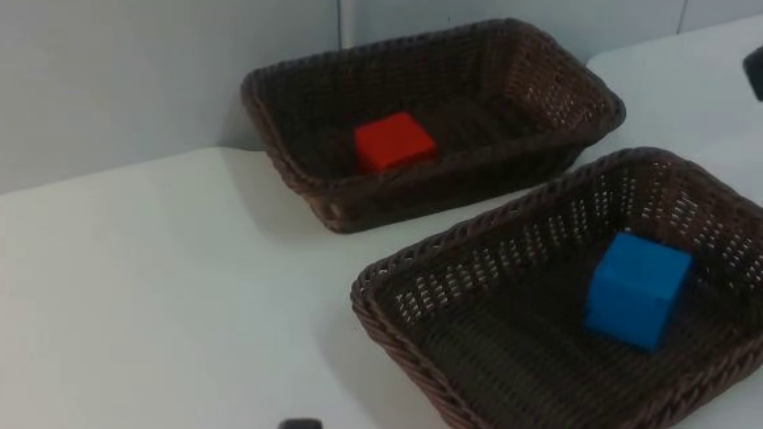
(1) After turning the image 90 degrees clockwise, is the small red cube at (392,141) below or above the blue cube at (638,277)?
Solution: above
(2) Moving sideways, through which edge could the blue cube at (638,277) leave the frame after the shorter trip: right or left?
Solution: right
